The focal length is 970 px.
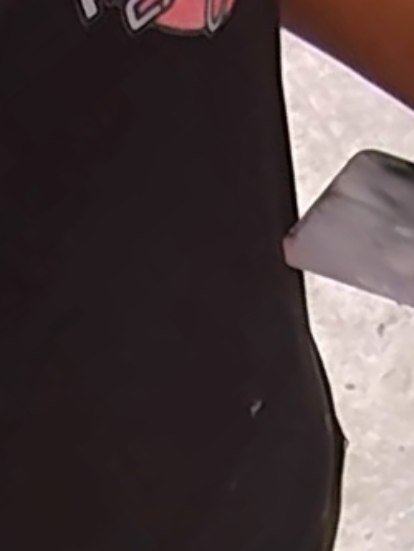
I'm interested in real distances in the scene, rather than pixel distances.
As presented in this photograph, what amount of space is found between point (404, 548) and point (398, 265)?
101.8 cm

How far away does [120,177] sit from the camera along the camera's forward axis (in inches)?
13.66

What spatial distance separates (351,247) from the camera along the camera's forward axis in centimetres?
35.6

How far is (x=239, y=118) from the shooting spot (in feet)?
1.108

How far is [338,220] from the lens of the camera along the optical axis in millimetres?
366

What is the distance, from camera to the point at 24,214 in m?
0.348

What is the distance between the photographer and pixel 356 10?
401 mm

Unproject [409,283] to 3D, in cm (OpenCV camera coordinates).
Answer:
(7.4, 0.3, 34.8)

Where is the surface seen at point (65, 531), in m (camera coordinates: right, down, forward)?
(-0.046, 0.084, 0.316)

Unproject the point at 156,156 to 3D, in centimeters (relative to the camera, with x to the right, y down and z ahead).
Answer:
(-1.7, -4.1, 34.4)

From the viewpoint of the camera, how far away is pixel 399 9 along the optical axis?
1.292 ft

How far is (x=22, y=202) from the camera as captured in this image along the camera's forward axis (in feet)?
1.145

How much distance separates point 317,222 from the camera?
0.363 meters
